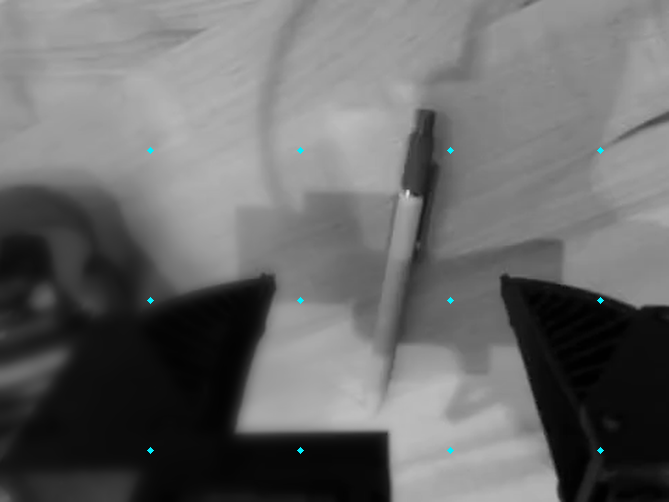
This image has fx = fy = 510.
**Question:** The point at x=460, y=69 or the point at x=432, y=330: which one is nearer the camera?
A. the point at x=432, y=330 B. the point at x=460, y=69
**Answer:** B

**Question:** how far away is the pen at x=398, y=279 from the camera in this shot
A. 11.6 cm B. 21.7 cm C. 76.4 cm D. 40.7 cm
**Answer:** B

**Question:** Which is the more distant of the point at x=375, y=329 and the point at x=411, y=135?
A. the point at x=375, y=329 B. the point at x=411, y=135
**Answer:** A

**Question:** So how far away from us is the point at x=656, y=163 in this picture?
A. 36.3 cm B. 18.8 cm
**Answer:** B

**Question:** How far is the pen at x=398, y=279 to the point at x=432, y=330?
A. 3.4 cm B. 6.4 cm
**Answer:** A

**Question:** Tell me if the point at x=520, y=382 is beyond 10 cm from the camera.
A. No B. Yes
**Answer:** B

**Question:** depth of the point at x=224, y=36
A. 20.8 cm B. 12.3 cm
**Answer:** A

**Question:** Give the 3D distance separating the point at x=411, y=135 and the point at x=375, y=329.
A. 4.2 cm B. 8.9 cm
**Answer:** B

